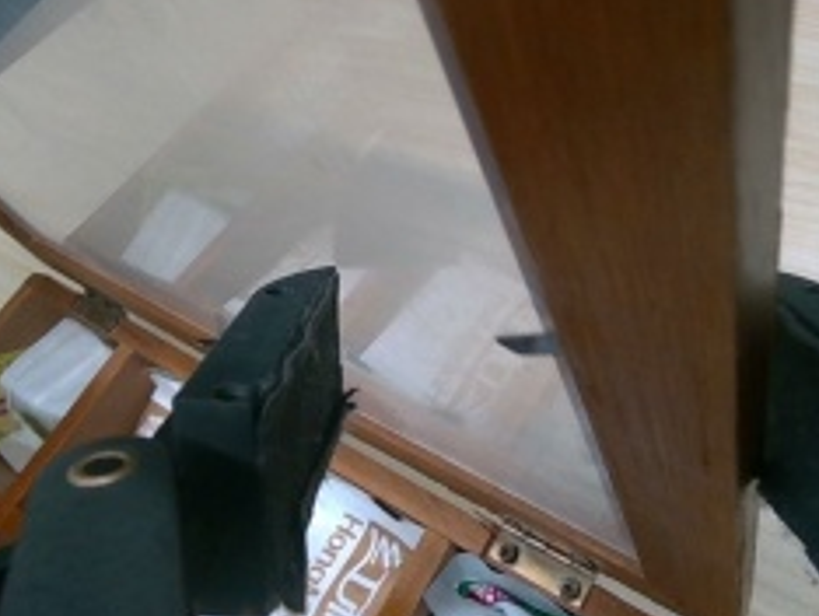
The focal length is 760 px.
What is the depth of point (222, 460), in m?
0.07
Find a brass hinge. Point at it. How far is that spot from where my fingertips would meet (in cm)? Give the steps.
Where the fingertips would meet: at (528, 313), depth ≈ 11.2 cm
Brass hinge: at (537, 561), depth ≈ 16.8 cm
Forward = object depth − fingertip depth = 16.8 − 11.2 = 5.6 cm
Right of the fingertips ≈ 0.6 cm
Down from the fingertips ≈ 5.8 cm
Distance = √(forward² + right² + down²) = √(5.6² + 0.6² + 5.8²) = 8.1 cm
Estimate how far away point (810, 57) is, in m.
0.28
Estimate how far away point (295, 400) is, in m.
0.08
